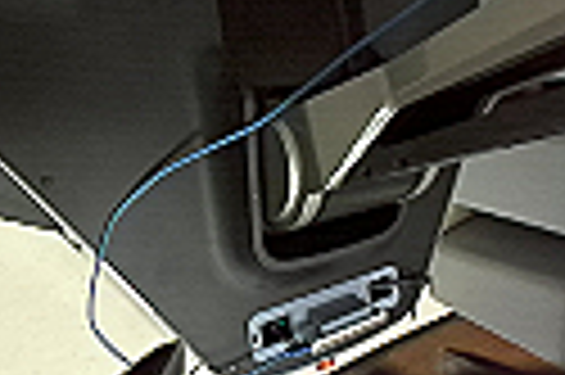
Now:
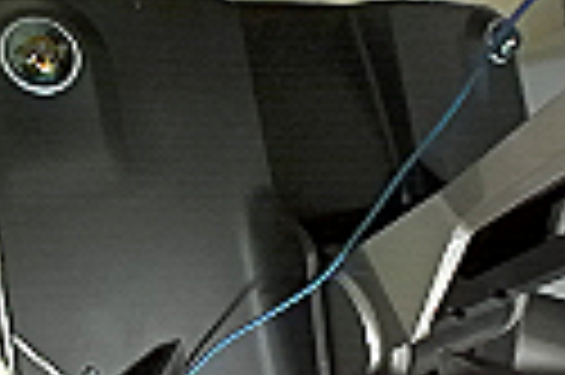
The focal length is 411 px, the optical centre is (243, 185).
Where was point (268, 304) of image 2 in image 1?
[211, 147]
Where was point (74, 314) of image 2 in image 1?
[32, 129]
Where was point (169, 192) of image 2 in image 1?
[124, 32]
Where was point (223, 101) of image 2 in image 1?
out of view
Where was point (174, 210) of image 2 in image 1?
[128, 50]
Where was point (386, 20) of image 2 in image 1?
out of view
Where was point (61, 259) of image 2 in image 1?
[20, 79]
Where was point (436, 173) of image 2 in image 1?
[382, 62]
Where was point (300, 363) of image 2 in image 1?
[235, 198]
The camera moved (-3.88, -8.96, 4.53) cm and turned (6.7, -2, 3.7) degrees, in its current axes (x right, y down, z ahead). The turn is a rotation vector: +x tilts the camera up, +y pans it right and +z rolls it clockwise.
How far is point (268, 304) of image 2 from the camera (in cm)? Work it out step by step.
In image 1: (211, 147)
Lens distortion: small
Corrected for the turn = (211, 147) rotated by (-6.7, 2, -3.7) degrees = (225, 197)
Disparity in y = 197 - 304 = -107 px
Pixels from centre = 197 - 185 = 12 px
Depth = (focal length × move down - pixels from centre × move ahead) / disparity = (411 × (-8.96) - 12 × 4.53) / (-107) = (-3682.56 - 54.36) / (-107) = -3736.92 / (-107) = 34.9 cm
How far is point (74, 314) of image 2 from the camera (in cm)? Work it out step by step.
In image 1: (32, 129)
Lens distortion: small
Corrected for the turn = (32, 129) rotated by (-6.7, 2, -3.7) degrees = (50, 191)
Disparity in y = 191 - 314 = -123 px
Pixels from centre = 191 - 185 = 6 px
Depth = (focal length × move down - pixels from centre × move ahead) / disparity = (411 × (-8.96) - 6 × 4.53) / (-123) = (-3682.56 - 27.18) / (-123) = -3709.74 / (-123) = 30.2 cm
